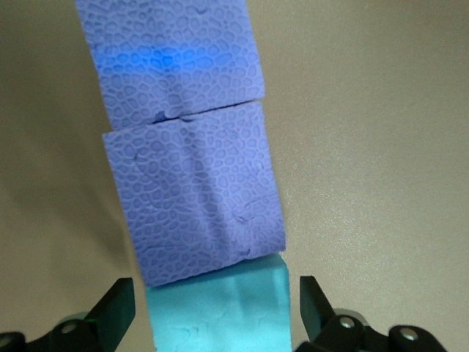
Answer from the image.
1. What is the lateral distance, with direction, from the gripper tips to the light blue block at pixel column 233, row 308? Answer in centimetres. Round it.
1 cm to the right
